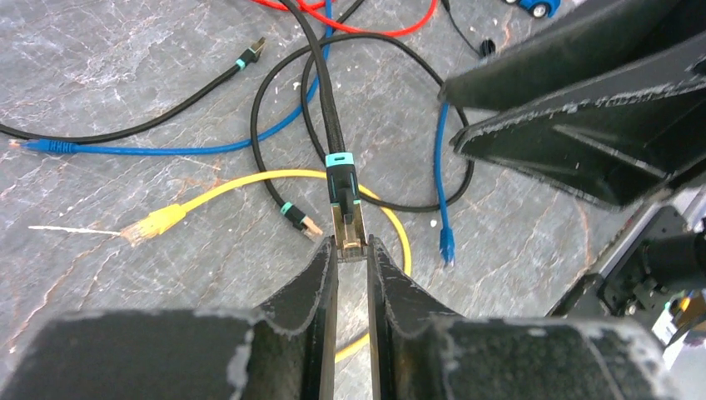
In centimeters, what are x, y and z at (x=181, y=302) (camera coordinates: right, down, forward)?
(-14.2, 8.0, 28.6)

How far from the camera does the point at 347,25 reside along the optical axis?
42.3cm

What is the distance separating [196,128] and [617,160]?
321 millimetres

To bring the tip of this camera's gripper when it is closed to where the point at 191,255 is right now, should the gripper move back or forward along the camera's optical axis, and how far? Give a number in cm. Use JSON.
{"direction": "forward", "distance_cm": 15.0}

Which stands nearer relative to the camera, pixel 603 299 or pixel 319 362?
pixel 319 362

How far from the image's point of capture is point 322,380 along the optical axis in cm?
7.1

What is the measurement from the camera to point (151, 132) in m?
0.319

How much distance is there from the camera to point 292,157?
1.154 feet

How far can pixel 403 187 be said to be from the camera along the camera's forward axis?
14.93 inches

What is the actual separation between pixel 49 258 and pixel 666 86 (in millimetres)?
374

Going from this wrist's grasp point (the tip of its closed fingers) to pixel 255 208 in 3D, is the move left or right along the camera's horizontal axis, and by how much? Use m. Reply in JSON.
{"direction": "left", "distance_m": 0.092}

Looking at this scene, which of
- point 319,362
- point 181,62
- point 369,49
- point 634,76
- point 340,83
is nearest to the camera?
point 319,362

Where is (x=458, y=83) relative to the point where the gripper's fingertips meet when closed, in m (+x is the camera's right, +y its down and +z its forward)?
(0.046, -0.070, 0.009)

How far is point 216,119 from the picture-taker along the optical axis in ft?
1.117

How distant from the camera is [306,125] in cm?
35.4

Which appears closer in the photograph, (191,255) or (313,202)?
(191,255)

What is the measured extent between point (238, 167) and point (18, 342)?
198 millimetres

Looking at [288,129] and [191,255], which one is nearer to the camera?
[191,255]

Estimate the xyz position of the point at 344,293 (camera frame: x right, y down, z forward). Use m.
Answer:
(-0.013, 0.083, 0.326)

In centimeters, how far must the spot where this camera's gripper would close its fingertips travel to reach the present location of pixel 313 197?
20.2

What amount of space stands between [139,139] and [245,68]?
0.403 ft

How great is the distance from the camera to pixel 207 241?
1.003 ft

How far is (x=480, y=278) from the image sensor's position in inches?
14.69

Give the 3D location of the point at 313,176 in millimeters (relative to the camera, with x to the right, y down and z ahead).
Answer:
(-44, -25, 349)

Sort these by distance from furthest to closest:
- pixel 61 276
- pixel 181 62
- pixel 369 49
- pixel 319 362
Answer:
pixel 369 49 → pixel 181 62 → pixel 61 276 → pixel 319 362

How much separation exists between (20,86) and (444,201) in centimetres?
39.0

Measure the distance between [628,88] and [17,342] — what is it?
378mm
